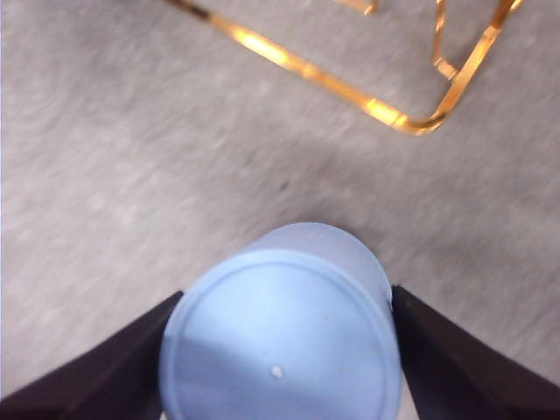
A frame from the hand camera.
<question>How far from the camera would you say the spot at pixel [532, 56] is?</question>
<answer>I'd estimate 187 mm.</answer>
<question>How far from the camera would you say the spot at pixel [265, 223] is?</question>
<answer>I'd estimate 208 mm.</answer>
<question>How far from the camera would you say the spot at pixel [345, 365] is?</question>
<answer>I'd estimate 89 mm.</answer>
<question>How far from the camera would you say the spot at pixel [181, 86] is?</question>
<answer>I'd estimate 223 mm.</answer>
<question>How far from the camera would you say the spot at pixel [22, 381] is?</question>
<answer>I'd estimate 231 mm.</answer>
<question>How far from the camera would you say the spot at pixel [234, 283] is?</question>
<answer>I'd estimate 95 mm.</answer>
